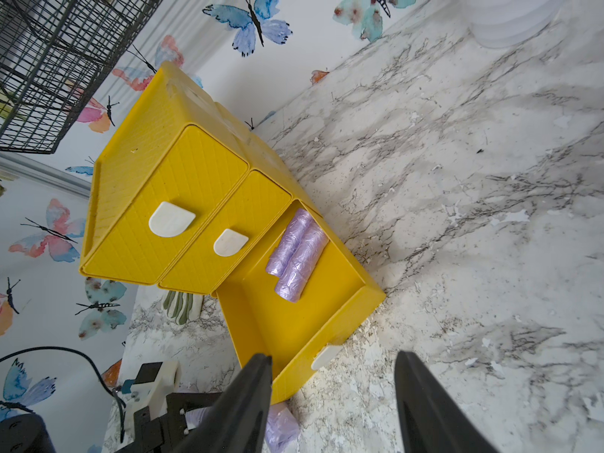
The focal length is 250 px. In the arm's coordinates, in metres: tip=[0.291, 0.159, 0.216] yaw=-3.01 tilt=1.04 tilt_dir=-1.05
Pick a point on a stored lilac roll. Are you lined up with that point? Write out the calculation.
Stored lilac roll: at (295, 230)
Spot straight below the gripper: (439, 365)
Offset right in the picture ~ -0.160 m
Offset up in the picture ~ 0.158 m
Picture right, in the arm's axes = (cos(yaw), sin(yaw)) = (cos(-3.01), sin(-3.01)) = (-0.991, -0.131)
Picture up, in the arm's axes = (-sin(yaw), cos(yaw)) = (0.131, -0.991)
Move = offset right * picture right + offset up * picture up = -0.160 * (-0.991, -0.131) + 0.158 * (0.131, -0.991) = (0.179, -0.136) m
Target = tip + move = (0.291, 0.159) + (0.179, -0.136) = (0.470, 0.023) m
Distance to move = sqrt(0.179**2 + (-0.136)**2) = 0.225 m
Lined up (within 0.02 m)? 0.225 >= 0.02, so no
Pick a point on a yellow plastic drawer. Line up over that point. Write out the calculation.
Yellow plastic drawer: at (199, 170)
Spot straight below the gripper: (439, 365)
Offset right in the picture ~ -0.155 m
Offset up in the picture ~ 0.155 m
Picture right, in the arm's axes = (cos(yaw), sin(yaw)) = (cos(-3.01), sin(-3.01)) = (-0.991, -0.131)
Picture up, in the arm's axes = (-sin(yaw), cos(yaw)) = (0.131, -0.991)
Move = offset right * picture right + offset up * picture up = -0.155 * (-0.991, -0.131) + 0.155 * (0.131, -0.991) = (0.174, -0.133) m
Target = tip + move = (0.291, 0.159) + (0.174, -0.133) = (0.465, 0.026) m
Distance to move = sqrt(0.174**2 + (-0.133)**2) = 0.219 m
Lined up before the move (within 0.02 m)? 0.219 >= 0.02, so no
